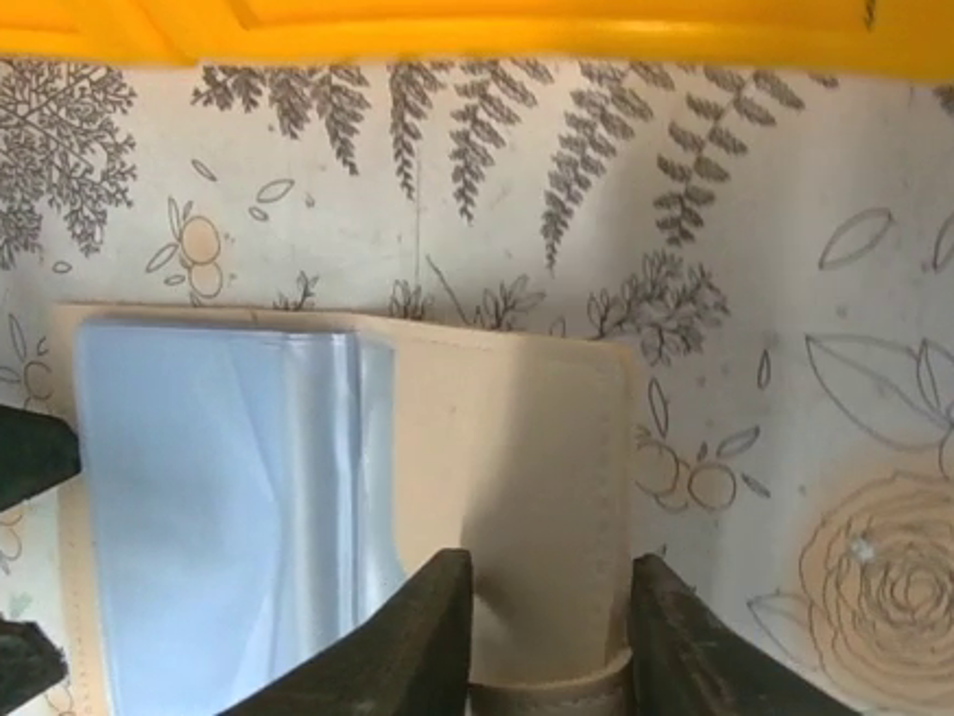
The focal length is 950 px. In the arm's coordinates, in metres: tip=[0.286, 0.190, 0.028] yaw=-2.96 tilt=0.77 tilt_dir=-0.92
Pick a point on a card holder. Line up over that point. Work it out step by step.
Card holder: pixel (514, 402)
Going straight down, the gripper lands at: (547, 572)
Error right in the picture ≈ -0.004 m
Error up in the picture ≈ 0.027 m
Picture right, in the arm's axes = (cos(yaw), sin(yaw)) = (cos(-2.96), sin(-2.96)) = (-0.984, -0.181)
Picture up, in the arm's axes = (-sin(yaw), cos(yaw)) = (0.181, -0.984)
Move = error right × picture right + error up × picture up = -0.004 × (-0.984, -0.181) + 0.027 × (0.181, -0.984) = (0.009, -0.026) m
New position = tip + move = (0.286, 0.190) + (0.009, -0.026) = (0.295, 0.164) m
Length of the move = √(0.009² + (-0.026)²) = 0.028 m
Lined up before the move (within 0.02 m)? 0.028 ≥ 0.02, so no
